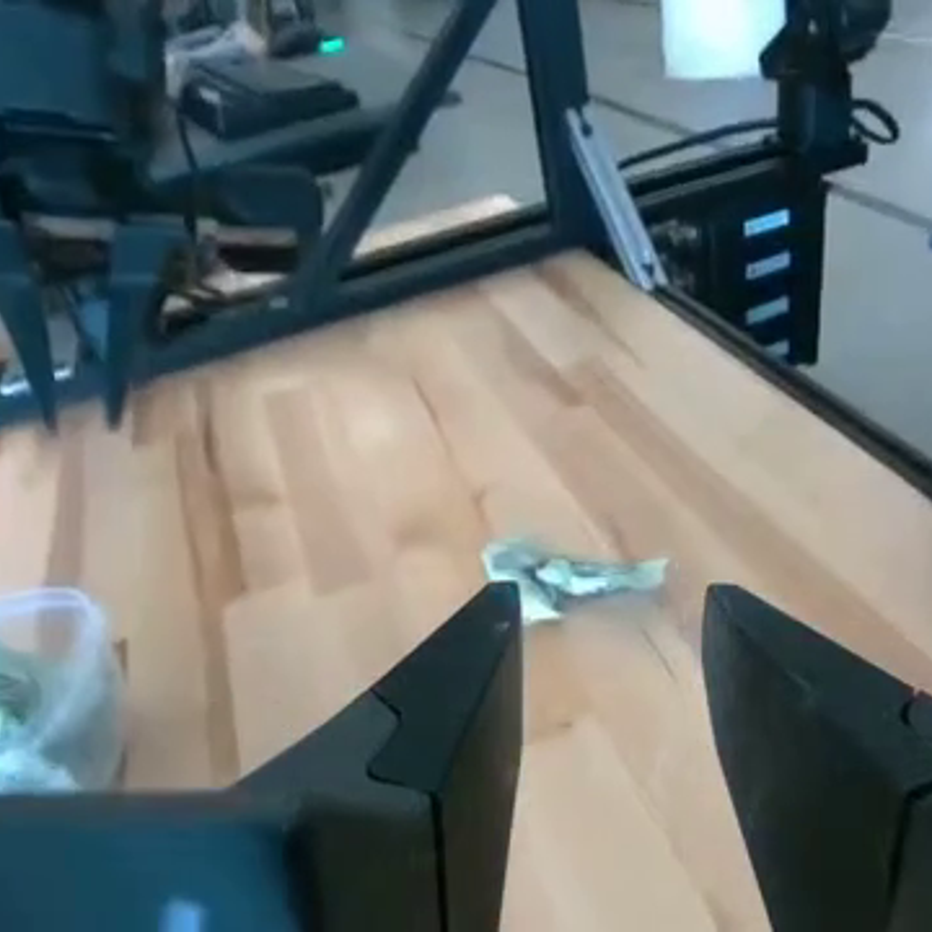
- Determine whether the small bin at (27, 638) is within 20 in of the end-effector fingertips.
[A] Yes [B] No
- [A] Yes
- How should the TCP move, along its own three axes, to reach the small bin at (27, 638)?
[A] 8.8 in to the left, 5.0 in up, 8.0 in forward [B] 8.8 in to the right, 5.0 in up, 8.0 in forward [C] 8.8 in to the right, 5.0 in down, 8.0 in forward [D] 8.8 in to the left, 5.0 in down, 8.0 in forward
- [D] 8.8 in to the left, 5.0 in down, 8.0 in forward
